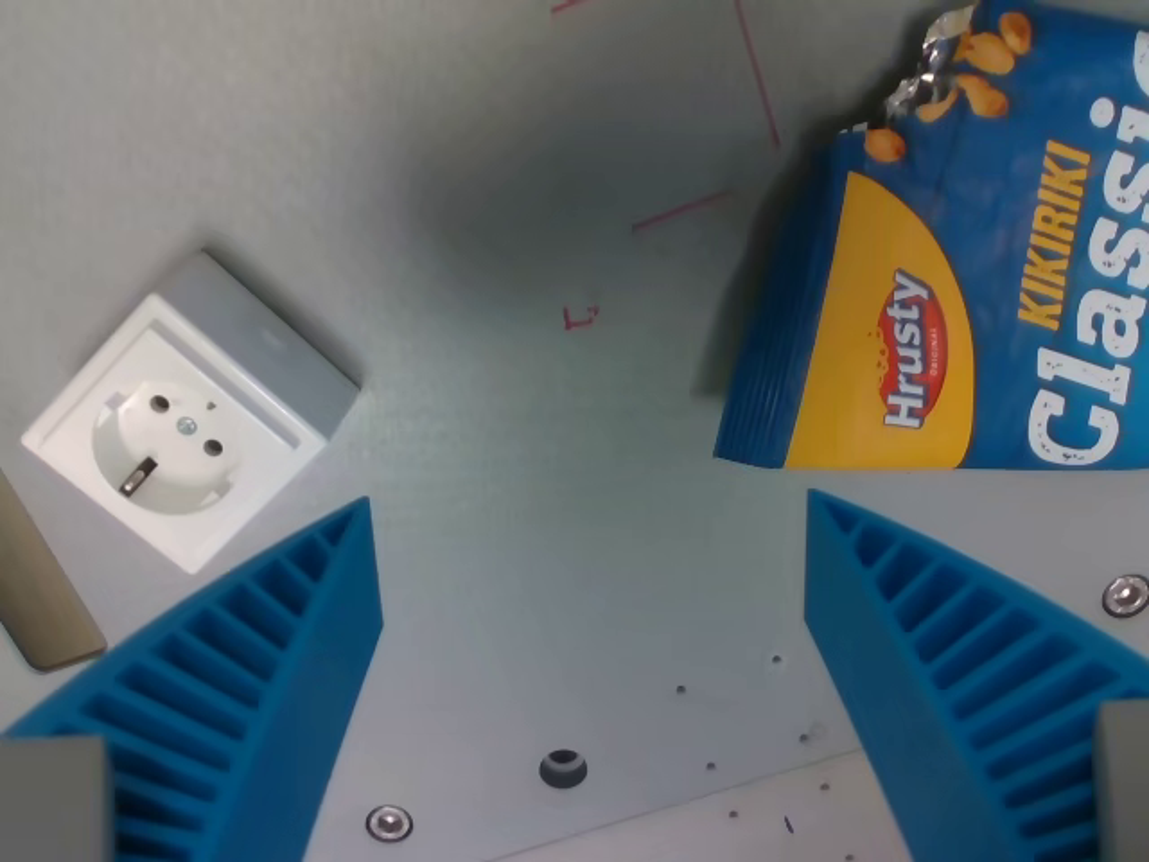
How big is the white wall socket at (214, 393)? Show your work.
Real size ≈ 7.4 cm
Opposite edges: (110, 511), (279, 320)
Size in pixels = √((279 - 110)² + (511 - 320)²) = 255 px
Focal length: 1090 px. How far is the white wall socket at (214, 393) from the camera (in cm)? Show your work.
Depth = focal length × real size / size in pixels = 1090 × 7.4 / 255 = 31.6 cm
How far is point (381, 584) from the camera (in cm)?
37.9
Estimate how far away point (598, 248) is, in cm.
33.4
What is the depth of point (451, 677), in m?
0.394
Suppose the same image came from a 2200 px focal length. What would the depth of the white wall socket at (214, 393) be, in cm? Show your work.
Depth = focal length × real size / size in pixels = 2200 × 7.4 / 255 = 63.8 cm
